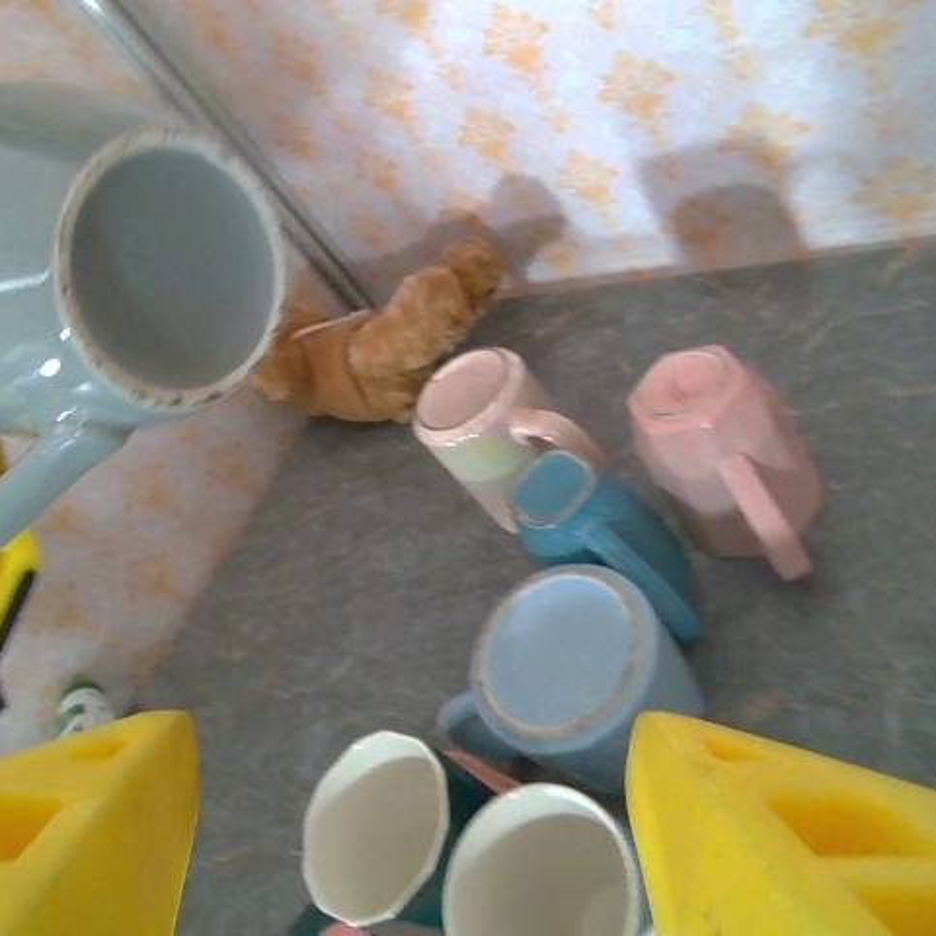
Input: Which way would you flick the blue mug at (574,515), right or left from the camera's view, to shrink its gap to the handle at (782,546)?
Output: right
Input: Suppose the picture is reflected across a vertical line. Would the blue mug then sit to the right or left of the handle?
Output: right
